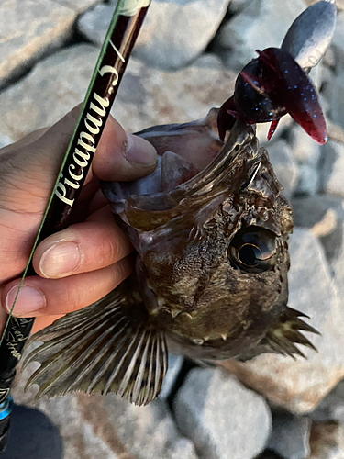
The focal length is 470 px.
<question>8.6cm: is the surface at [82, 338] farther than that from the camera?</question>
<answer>yes</answer>
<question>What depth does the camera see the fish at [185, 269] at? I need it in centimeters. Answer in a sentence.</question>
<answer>Looking through the camera, the fish at [185, 269] is about 11.8cm away.</answer>
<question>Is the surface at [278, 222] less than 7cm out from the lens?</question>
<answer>no</answer>
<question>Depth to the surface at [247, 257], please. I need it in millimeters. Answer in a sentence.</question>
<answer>The distance from the camera to the surface at [247, 257] is 118mm.</answer>
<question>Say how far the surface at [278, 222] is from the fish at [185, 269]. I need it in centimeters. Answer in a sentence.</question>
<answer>The Euclidean distance from the surface at [278, 222] to the fish at [185, 269] measures 2.6cm.</answer>
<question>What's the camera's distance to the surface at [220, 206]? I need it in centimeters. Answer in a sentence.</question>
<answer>Along the camera's viewing axis, the surface at [220, 206] is 11.2cm out.</answer>
